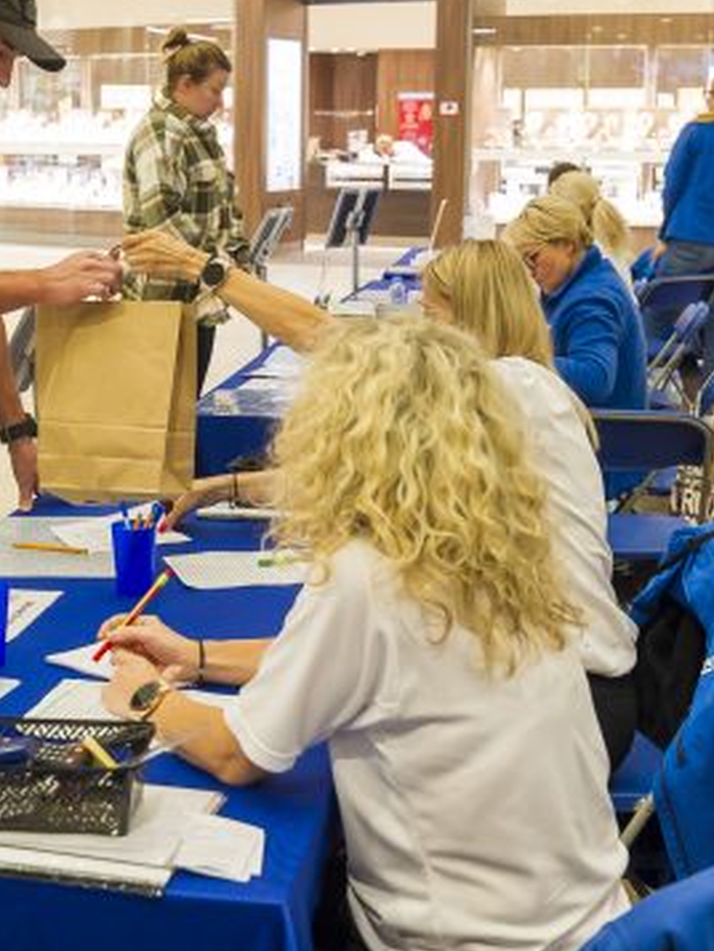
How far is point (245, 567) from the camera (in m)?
2.59
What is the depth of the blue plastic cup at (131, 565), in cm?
244.3
